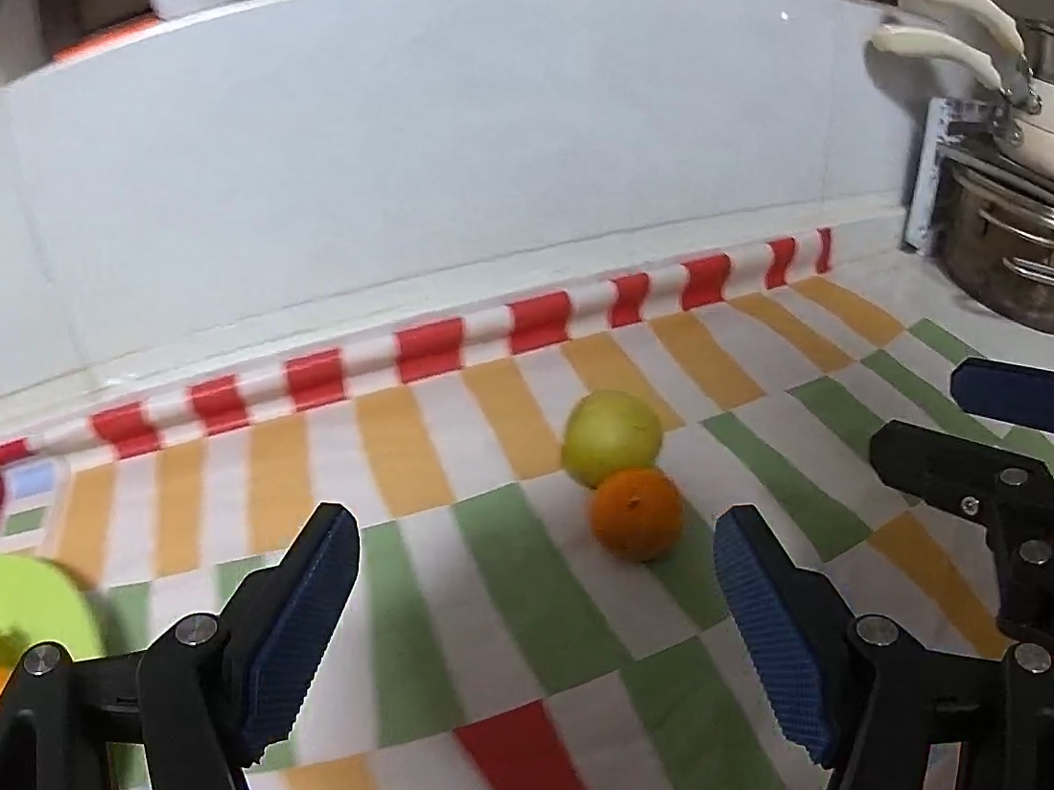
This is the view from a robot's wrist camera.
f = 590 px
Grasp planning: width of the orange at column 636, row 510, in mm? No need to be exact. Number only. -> 40
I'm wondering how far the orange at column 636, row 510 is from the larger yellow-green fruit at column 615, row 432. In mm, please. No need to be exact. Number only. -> 42
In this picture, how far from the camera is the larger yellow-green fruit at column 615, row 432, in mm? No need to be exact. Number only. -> 269
